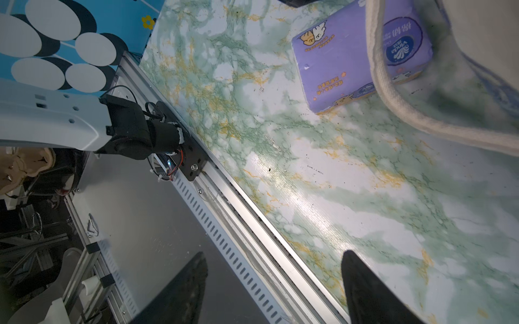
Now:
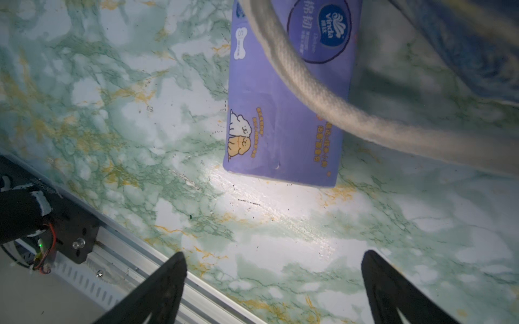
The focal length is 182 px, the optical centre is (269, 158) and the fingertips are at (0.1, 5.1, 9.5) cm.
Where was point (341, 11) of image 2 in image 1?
[411, 41]
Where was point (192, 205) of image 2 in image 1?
[273, 161]
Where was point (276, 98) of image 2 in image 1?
[352, 93]
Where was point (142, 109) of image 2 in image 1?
[256, 89]
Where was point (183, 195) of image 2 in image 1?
[268, 153]
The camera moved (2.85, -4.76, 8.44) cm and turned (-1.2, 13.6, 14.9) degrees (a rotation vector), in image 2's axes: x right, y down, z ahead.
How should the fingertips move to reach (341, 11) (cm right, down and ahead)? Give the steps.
Match in image 1: (411, 41)
Lens distortion: small, but non-square pixels can throw off triangulation
Depth by eye: about 12.7 cm
Right of the camera: about 5.0 cm
Down from the camera: about -9.7 cm
Offset = (right, down, depth) - fingertips = (5.0, -9.7, 12.7) - (0.1, 5.1, 9.5) = (4.9, -14.8, 3.2) cm
Is that point where the fingertips would close? no
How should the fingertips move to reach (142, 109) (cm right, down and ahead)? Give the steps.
Match in image 1: (256, 89)
Lens distortion: small
Corrected for the turn = (256, 89) rotated by (1.2, -13.6, -14.9) degrees = (192, 92)
Disparity in x = 192 - 142 = 50 px
Pixels from centre = 192 - 269 = -77 px
Depth = (focal length * move right - pixels from centre * move ahead) / disparity = (182 * 2.85 - (-77) * 8.44) / 50 = (518.7 - (-649.88)) / 50 = 1168.58 / 50 = 23.4 cm
Right of the camera: about -16.6 cm
Down from the camera: about -5.9 cm
Offset = (right, down, depth) - fingertips = (-16.6, -5.9, 23.4) - (0.1, 5.1, 9.5) = (-16.7, -11.0, 13.9) cm
Is that point where the fingertips would close? no
